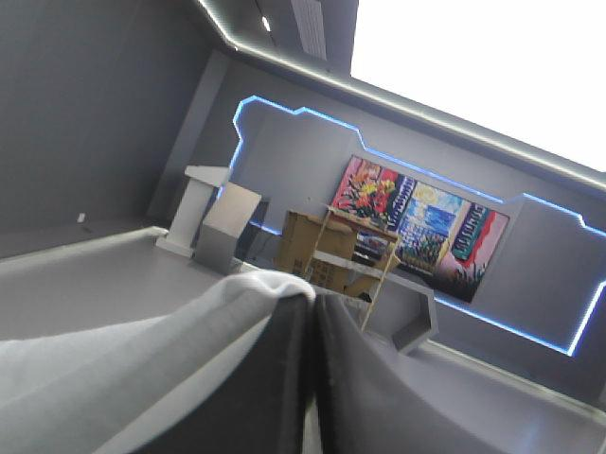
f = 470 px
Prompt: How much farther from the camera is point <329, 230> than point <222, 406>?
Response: 14.5ft.

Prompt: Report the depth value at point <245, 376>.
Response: 0.3ft.

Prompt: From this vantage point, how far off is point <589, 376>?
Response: 18.1ft.

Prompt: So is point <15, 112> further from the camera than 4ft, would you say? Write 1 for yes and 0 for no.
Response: 1

